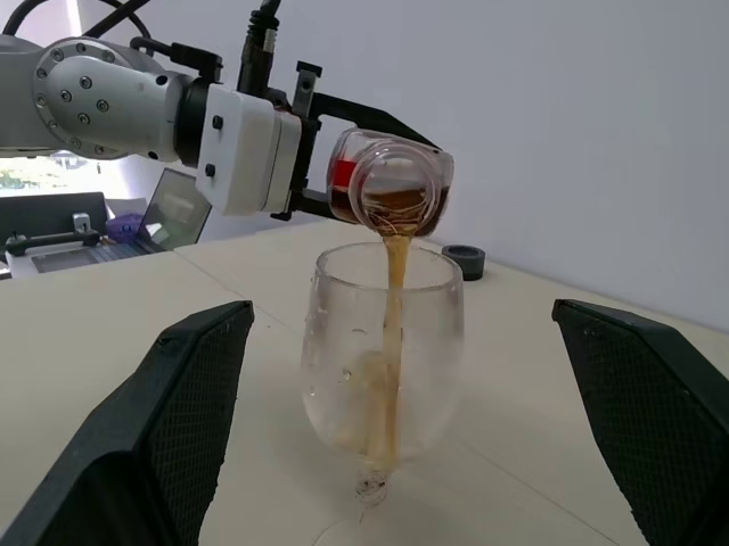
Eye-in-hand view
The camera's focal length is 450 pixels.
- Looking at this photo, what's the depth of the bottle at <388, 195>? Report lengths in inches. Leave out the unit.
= 7.1
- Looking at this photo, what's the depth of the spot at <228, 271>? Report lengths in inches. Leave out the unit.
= 24.5
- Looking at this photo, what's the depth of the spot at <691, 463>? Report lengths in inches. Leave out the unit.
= 2.4
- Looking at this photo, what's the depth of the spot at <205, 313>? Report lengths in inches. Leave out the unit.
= 3.6
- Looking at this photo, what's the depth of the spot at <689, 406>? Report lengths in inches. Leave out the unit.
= 2.4
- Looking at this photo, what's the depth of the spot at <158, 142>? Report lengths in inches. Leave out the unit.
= 8.6
